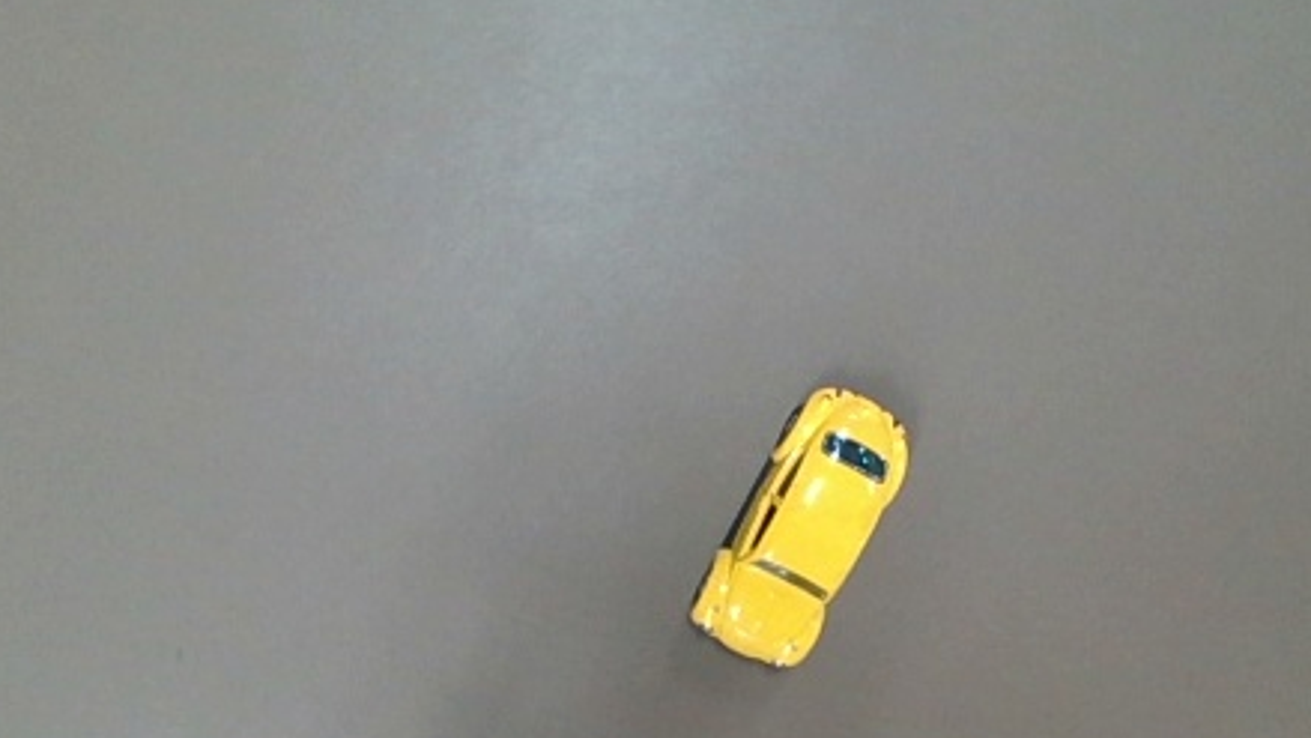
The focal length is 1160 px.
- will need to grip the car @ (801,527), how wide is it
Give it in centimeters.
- Roughly 5 cm.
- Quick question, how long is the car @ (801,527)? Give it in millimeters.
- Roughly 105 mm.
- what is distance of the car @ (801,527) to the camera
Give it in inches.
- Roughly 16 in.
